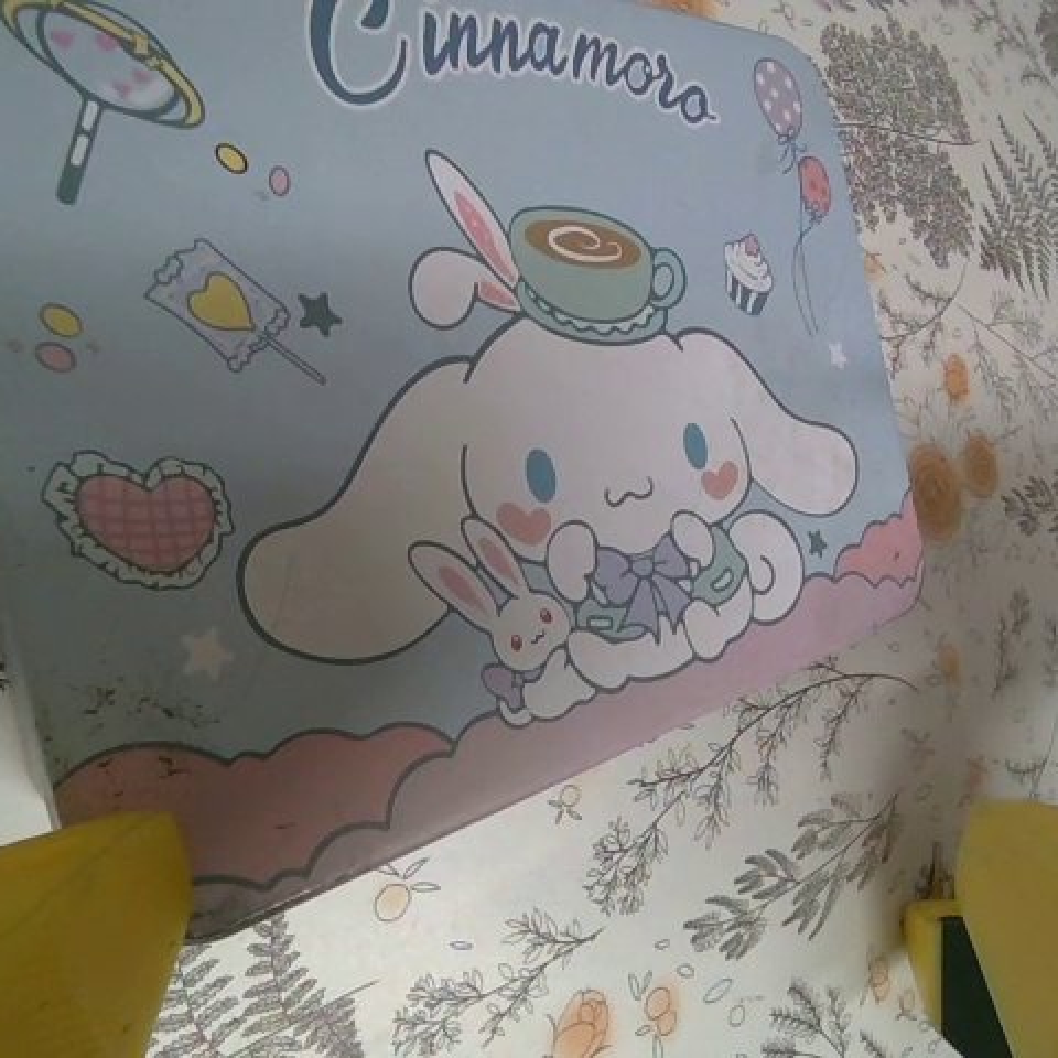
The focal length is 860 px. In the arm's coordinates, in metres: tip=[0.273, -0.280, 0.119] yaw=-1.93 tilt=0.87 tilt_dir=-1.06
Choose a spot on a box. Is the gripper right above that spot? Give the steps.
Box: pixel (393, 375)
Where the gripper would land: (442, 815)
Offset right in the image ~ -0.010 m
Offset up in the image ~ 0.059 m
Image right, in the arm's axes = (cos(yaw), sin(yaw)) = (cos(-1.93), sin(-1.93)) = (-0.352, -0.936)
Image up, in the arm's axes = (-sin(yaw), cos(yaw)) = (0.936, -0.352)
Move = offset right * image right + offset up * image up = -0.010 * (-0.352, -0.936) + 0.059 * (0.936, -0.352) = (0.059, -0.011) m
Target = tip + move = (0.273, -0.280) + (0.059, -0.011) = (0.332, -0.291) m
Length of the move = sqrt(0.059**2 + (-0.011)**2) = 0.060 m
Lined up (within 0.02 m)? 0.060 >= 0.02, so no
